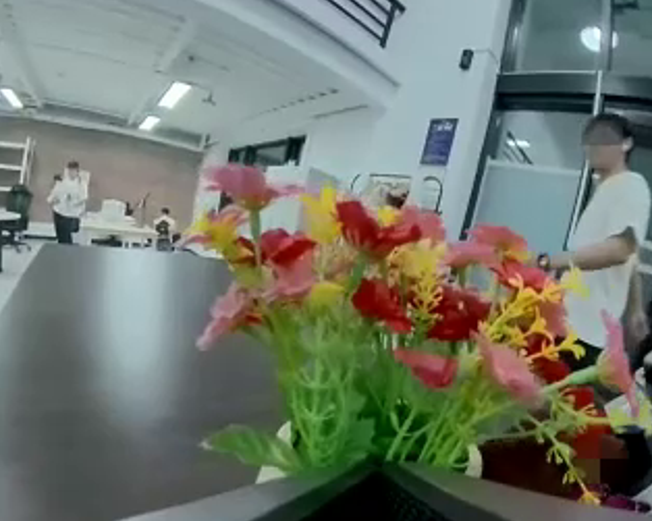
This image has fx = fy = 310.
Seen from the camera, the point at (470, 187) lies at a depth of 2.73 meters.
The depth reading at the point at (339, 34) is 2.65 meters.
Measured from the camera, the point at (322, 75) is 3.01 meters away.
